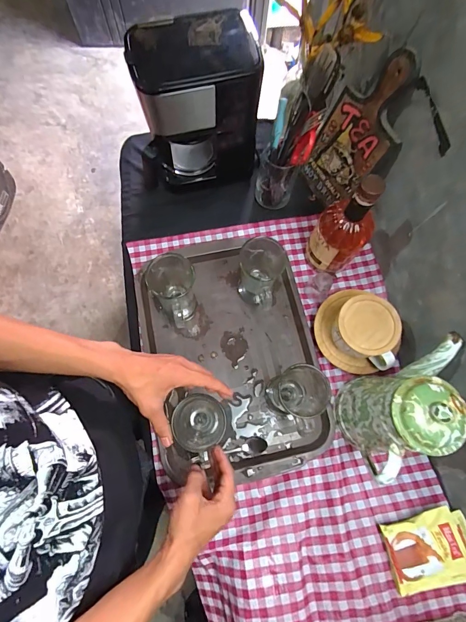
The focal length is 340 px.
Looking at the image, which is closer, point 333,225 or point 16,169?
point 333,225

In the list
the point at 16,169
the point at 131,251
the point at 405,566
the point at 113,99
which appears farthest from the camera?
the point at 113,99

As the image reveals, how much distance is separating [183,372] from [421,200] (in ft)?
1.456

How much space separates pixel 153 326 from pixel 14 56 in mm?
1708

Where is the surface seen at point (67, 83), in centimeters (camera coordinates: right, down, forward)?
(-74.3, -102.1, 150.9)

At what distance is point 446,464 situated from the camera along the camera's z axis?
53.4cm

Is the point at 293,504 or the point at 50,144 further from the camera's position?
the point at 50,144

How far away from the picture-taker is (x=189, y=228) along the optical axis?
694mm

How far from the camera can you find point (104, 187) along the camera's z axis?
1436 millimetres

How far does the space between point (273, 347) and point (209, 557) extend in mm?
359

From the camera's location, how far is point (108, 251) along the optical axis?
1.367 metres

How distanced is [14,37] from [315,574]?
2.233m

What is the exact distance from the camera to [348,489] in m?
0.549

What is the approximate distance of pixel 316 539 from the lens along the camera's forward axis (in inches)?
20.59

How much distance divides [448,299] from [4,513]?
0.568 metres

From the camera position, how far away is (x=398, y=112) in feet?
1.752

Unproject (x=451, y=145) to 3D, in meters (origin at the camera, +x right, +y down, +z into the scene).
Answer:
(0.289, -0.218, 0.444)

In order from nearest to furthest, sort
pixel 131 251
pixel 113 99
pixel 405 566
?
pixel 405 566
pixel 131 251
pixel 113 99

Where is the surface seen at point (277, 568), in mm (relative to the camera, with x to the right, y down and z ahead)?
(66, 383, 500)

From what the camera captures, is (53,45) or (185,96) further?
(53,45)

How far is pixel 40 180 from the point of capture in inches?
56.39

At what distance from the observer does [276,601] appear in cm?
48.6

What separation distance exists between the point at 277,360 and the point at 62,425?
37.8 cm
